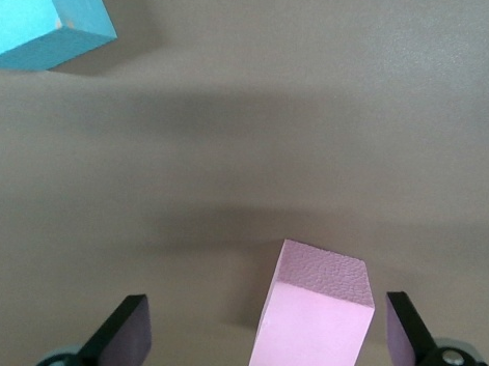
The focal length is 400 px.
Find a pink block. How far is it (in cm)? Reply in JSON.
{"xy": [317, 315], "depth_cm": 23.2}
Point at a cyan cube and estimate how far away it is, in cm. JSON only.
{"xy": [33, 10], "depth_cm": 21.0}
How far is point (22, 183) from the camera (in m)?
0.29
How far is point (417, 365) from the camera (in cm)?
11.2
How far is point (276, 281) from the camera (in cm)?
23.2
